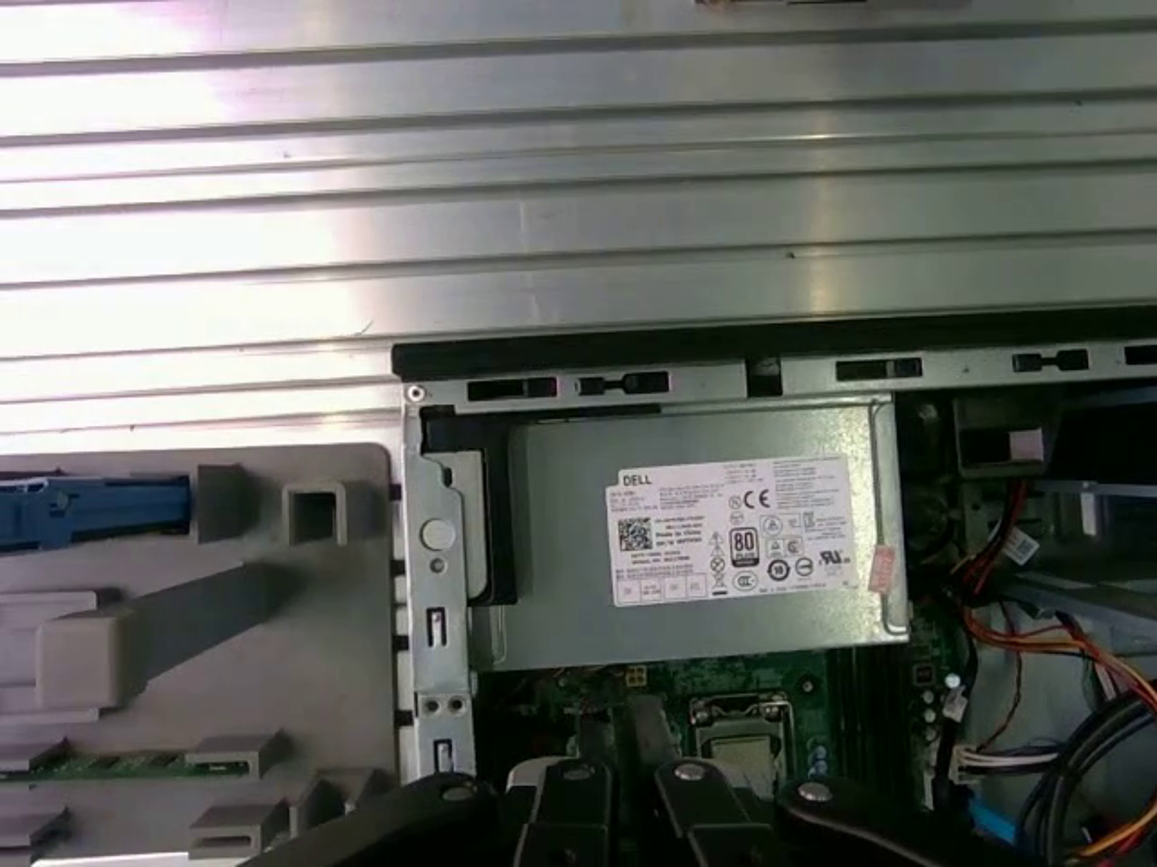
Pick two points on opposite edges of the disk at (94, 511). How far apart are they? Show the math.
Real span ≈ 2.3 cm
Endpoints: (91, 480), (97, 539)
Span in the image = √((97 − 91)² + (539 − 480)²) = 59 px
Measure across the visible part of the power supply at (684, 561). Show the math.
Real span ≈ 7.7 cm
Endpoints: (675, 411), (691, 656)
Span in the image = √((691 − 675)² + (656 − 411)²) = 246 px
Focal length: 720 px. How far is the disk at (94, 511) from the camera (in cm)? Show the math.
Depth = focal length × real span ÷ span in the image = 720 × 2.3 ÷ 59 = 28.1 cm
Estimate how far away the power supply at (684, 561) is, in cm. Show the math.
Depth = focal length × real span ÷ span in the image = 720 × 7.7 ÷ 246 = 22.5 cm
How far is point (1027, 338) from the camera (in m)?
0.218
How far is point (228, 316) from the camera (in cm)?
37.9
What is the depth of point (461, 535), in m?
0.207
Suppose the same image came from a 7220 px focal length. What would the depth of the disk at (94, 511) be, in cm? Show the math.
Depth = focal length × real span ÷ span in the image = 7220 × 2.3 ÷ 59 = 281.5 cm
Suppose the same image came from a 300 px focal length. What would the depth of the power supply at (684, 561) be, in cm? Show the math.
Depth = focal length × real span ÷ span in the image = 300 × 7.7 ÷ 246 = 9.4 cm
